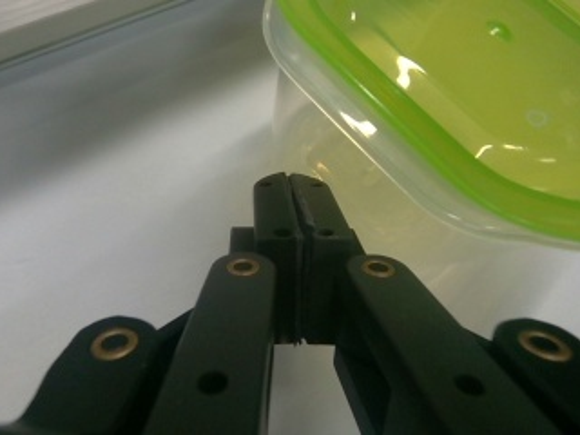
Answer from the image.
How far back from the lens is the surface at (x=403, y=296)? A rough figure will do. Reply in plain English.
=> Depth: 69 mm.
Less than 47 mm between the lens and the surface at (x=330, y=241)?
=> No
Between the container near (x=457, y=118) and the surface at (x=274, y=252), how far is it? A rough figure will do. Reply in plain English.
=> It's about 126 mm.
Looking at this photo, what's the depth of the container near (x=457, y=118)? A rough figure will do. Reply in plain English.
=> The container near (x=457, y=118) sits about 172 mm away.
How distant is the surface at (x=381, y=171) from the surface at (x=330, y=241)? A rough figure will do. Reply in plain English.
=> Roughly 62 mm.
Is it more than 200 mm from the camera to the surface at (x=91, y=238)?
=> No
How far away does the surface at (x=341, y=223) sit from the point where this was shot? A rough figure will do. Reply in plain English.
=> Its depth is about 90 mm.
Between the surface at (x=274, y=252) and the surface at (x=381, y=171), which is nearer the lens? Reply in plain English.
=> The surface at (x=274, y=252) sits closer.
